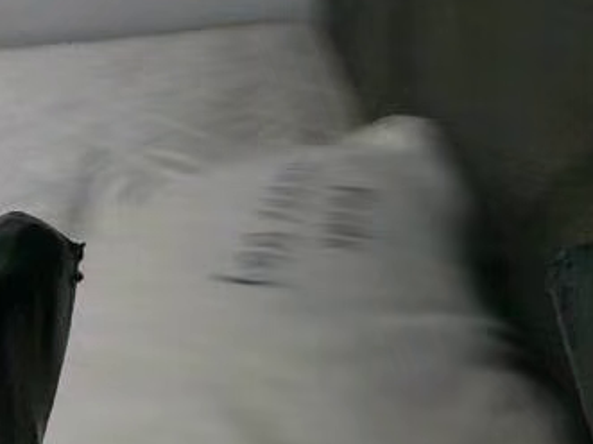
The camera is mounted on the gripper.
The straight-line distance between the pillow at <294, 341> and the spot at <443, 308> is 88 millimeters.
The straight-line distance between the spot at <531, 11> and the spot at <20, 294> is 333 millimeters.
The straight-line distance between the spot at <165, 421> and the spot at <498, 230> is 225 millimeters.
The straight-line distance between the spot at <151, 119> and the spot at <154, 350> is 667 millimeters.
